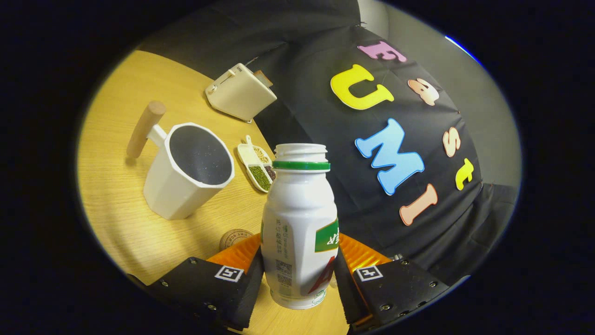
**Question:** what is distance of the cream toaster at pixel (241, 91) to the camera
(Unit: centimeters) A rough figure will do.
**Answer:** 36 cm

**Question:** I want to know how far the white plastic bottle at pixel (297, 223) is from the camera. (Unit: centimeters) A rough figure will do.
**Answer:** 8 cm

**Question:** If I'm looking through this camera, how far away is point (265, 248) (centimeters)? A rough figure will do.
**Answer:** 10 cm

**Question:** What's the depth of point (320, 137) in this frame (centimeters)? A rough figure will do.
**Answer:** 70 cm

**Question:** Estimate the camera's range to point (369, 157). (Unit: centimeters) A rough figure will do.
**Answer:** 67 cm

